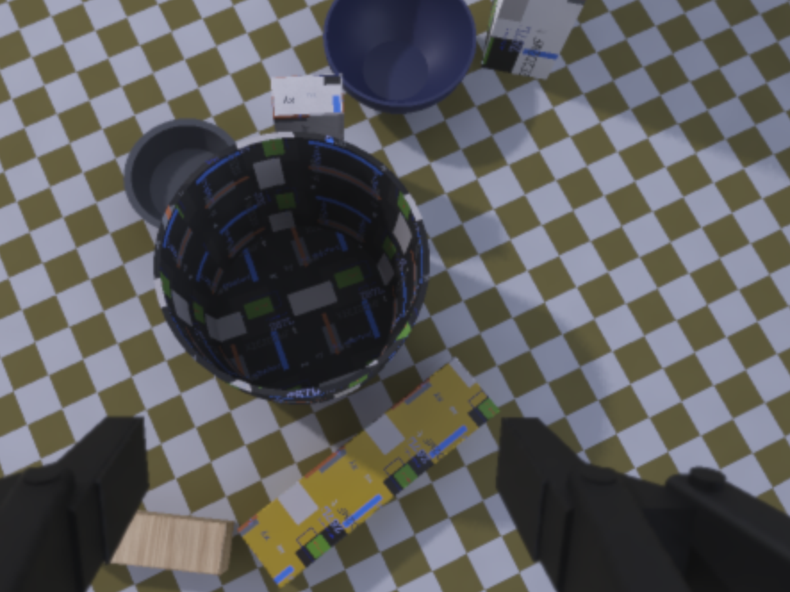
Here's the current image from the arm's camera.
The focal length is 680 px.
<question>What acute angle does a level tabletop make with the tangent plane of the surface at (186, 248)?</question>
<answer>87°</answer>
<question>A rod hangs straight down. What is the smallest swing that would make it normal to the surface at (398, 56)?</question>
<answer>0°</answer>
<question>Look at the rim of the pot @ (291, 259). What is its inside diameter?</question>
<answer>0.113 m</answer>
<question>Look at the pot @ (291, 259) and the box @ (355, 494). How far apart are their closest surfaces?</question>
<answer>0.018 m</answer>
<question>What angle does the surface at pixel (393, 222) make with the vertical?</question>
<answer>4°</answer>
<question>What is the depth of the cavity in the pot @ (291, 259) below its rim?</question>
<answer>0.087 m</answer>
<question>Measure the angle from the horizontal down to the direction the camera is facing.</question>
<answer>74°</answer>
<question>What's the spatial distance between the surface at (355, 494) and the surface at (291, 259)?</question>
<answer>0.136 m</answer>
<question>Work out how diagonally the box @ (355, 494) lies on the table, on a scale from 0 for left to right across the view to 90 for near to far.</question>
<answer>39°</answer>
